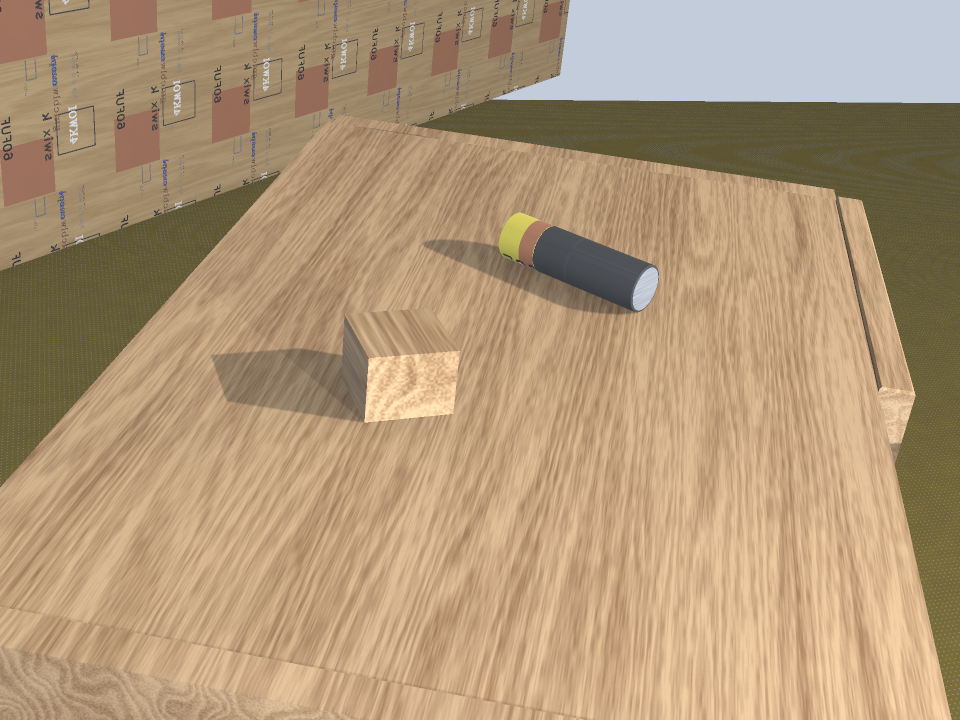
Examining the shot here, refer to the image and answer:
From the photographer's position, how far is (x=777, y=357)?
51.4cm

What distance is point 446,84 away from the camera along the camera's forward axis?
4927 mm

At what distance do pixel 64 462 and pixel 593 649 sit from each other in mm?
175

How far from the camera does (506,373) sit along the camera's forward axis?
18.92 inches

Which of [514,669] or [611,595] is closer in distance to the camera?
[514,669]

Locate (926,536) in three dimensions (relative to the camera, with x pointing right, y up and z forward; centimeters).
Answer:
(96.9, -38.3, 279.3)

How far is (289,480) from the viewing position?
40.6cm

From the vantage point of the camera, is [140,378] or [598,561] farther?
[140,378]

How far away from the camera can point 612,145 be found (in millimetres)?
4879

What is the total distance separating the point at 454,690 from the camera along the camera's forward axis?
0.33 meters

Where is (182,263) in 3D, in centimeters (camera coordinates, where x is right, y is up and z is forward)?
(-83.5, 27.1, 361.0)

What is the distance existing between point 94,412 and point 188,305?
0.278 feet

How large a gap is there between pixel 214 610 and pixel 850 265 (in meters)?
0.38

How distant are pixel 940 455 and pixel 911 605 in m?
2.90

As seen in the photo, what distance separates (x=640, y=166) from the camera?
0.70 m

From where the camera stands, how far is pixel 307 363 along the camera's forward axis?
0.47 metres

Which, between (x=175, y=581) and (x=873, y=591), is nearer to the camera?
(x=175, y=581)

